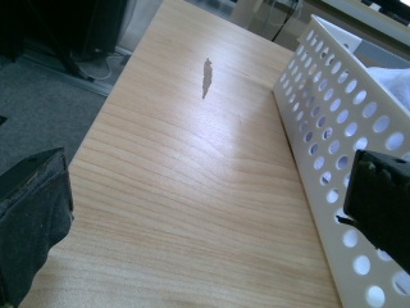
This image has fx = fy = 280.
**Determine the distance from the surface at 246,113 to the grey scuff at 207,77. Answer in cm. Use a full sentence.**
The grey scuff at 207,77 lies at a distance from the surface at 246,113 of about 5.4 cm.

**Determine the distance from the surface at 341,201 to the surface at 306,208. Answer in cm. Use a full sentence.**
The surface at 306,208 lies at a distance from the surface at 341,201 of about 2.9 cm.

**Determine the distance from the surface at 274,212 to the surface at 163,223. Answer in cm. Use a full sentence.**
The surface at 163,223 lies at a distance from the surface at 274,212 of about 7.7 cm.

